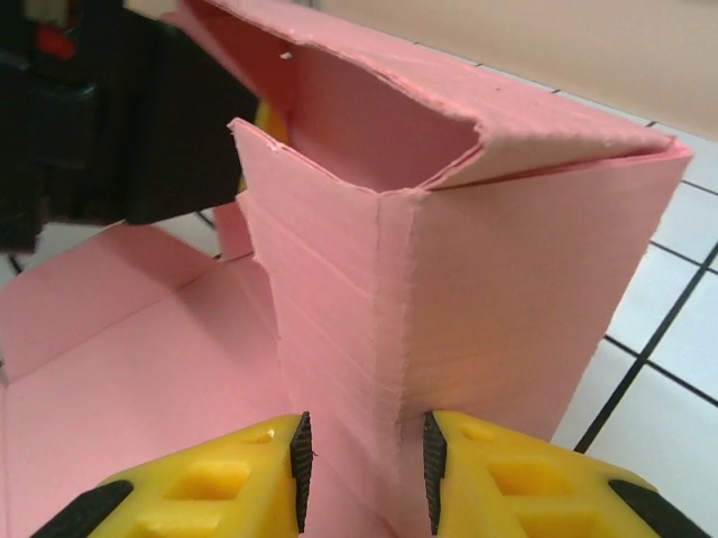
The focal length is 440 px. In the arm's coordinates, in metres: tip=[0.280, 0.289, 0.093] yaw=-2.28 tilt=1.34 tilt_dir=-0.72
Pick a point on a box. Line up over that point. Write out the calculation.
Box: pixel (449, 259)
Going straight down, the gripper lands: below the picture
Offset right in the picture ≈ 0.011 m
Offset up in the picture ≈ 0.007 m
Picture right, in the arm's axes = (cos(yaw), sin(yaw)) = (cos(-2.28), sin(-2.28)) = (-0.651, -0.759)
Picture up, in the arm's axes = (-sin(yaw), cos(yaw)) = (0.759, -0.651)
Move = offset right * picture right + offset up * picture up = 0.011 * (-0.651, -0.759) + 0.007 * (0.759, -0.651) = (-0.002, -0.013) m
New position = tip + move = (0.280, 0.289) + (-0.002, -0.013) = (0.278, 0.276) m
Distance to move = sqrt((-0.002)^2 + (-0.013)^2) = 0.013 m
Already lined up (within 0.02 m)? 0.013 < 0.02, so yes
